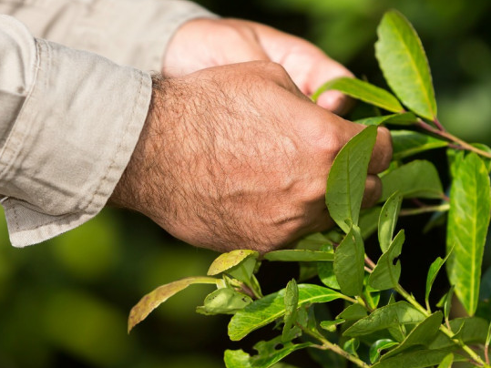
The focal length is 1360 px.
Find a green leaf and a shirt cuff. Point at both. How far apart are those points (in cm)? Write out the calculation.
Green leaf: at (468, 228), depth ≈ 68.5 cm
Shirt cuff: at (66, 142), depth ≈ 67.4 cm
Offset across the image ≈ 20.5 cm
Depth offset = 68.5 - 67.4 = 1.1 cm
Total distance = √(offset across the image² + depth offset²) = √(20.5² + 1.1²) = 20.5 cm
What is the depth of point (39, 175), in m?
0.678
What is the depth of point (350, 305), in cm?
63.4
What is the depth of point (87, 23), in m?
0.928
